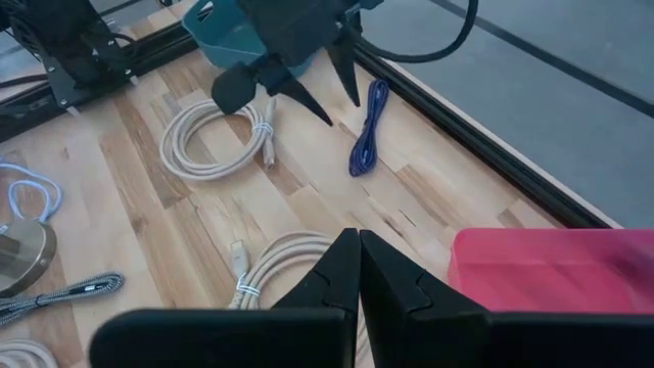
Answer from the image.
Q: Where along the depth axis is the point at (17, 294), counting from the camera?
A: 38.2 cm
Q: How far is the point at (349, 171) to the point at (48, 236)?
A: 38.2 cm
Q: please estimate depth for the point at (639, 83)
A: 160.7 cm
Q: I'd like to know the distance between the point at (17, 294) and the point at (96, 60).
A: 35.9 cm
